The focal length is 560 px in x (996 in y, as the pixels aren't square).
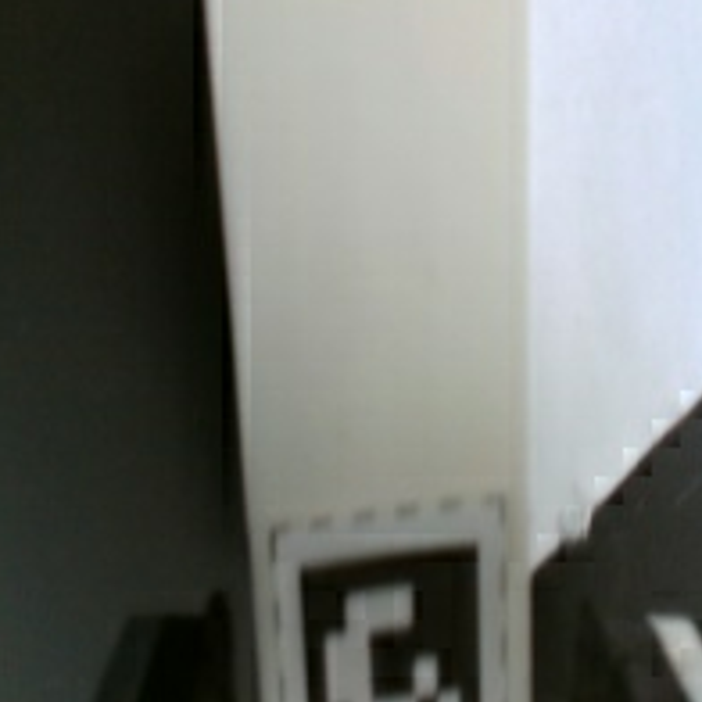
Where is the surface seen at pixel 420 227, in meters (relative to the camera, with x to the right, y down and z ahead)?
(0.007, -0.007, 0.057)

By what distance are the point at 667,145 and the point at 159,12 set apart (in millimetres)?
76

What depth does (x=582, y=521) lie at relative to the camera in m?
0.093

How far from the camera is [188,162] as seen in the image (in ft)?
0.286

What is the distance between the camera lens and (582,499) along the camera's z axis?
3.63 inches

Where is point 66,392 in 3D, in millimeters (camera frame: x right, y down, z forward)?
(-46, 4, 93)

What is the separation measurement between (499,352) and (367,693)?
0.087ft

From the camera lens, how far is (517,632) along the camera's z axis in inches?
2.50

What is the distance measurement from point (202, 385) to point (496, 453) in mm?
51

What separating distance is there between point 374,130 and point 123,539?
64 millimetres

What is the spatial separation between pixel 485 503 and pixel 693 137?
51mm

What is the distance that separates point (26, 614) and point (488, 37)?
9.1cm

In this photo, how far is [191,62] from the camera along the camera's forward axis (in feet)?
0.279

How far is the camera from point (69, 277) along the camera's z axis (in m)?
0.090

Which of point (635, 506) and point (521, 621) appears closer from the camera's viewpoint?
point (521, 621)

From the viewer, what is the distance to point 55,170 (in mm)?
88

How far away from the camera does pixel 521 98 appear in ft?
0.275

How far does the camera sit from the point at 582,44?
0.271 feet

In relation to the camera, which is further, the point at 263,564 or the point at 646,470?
the point at 646,470

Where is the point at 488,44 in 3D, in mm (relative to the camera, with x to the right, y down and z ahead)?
(13, -17, 55)
